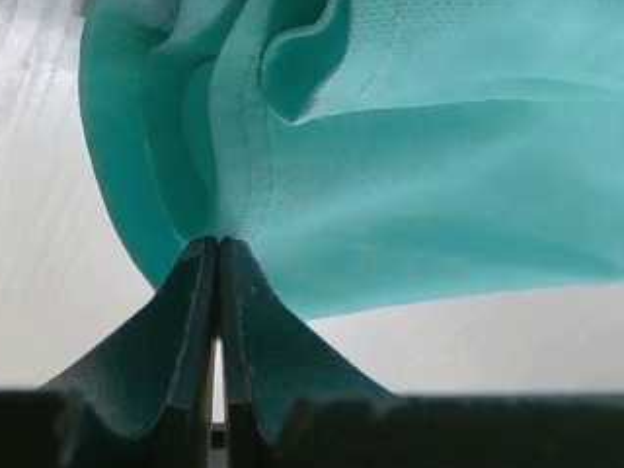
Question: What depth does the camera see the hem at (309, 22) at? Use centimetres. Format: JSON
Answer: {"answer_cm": 13.7}

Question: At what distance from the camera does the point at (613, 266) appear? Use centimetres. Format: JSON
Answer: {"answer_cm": 28.6}

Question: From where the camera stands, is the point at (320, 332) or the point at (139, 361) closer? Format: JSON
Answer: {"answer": "point at (139, 361)"}

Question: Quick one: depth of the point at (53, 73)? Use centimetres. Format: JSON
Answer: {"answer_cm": 17.2}

